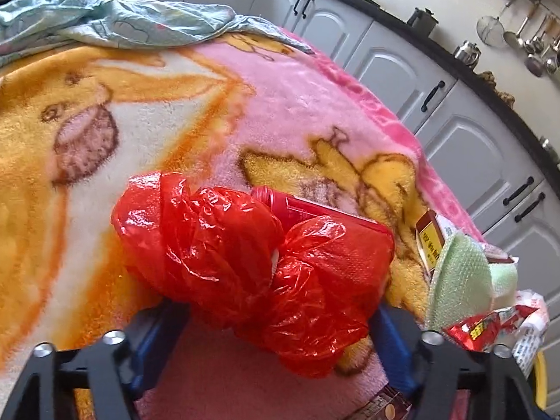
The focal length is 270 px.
By my estimate, the red plastic bag @ 205,246 is 7.9cm from the camera.
The width of the red plastic bag @ 205,246 is 4.1cm.
